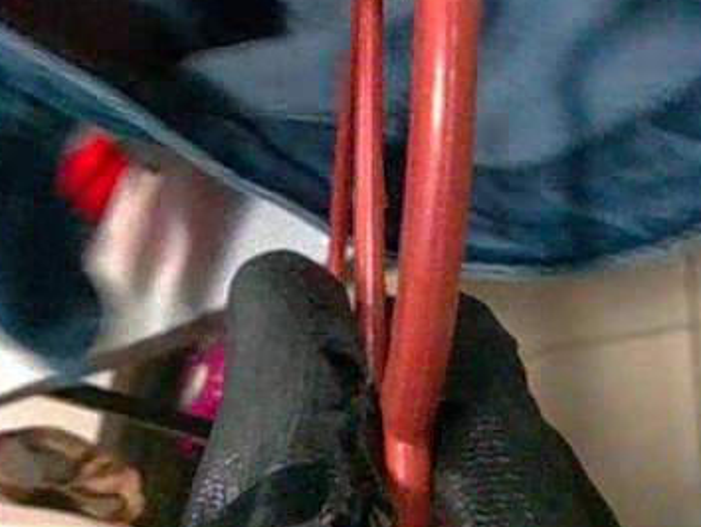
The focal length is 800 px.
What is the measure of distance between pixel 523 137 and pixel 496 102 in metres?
0.013

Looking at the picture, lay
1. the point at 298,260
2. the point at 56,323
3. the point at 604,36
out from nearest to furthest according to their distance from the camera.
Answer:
the point at 298,260, the point at 604,36, the point at 56,323

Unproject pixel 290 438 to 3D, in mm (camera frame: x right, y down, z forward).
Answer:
(-5, 13, 62)

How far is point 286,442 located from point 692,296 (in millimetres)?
994

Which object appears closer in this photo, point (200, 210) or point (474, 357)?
point (474, 357)

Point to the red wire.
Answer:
(430, 90)

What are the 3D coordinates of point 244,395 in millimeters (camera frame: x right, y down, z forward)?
(-9, 11, 67)

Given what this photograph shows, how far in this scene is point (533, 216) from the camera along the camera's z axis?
196 millimetres

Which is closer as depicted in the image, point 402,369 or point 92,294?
point 402,369

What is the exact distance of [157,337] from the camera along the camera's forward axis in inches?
13.03

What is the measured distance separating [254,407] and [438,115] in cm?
2.8

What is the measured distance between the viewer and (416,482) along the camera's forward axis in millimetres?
63

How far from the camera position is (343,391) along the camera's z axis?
6.7cm

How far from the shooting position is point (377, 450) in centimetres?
6.4

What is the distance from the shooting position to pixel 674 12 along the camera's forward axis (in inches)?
7.10

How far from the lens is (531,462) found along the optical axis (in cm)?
6.4

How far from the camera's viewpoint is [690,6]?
17.8cm
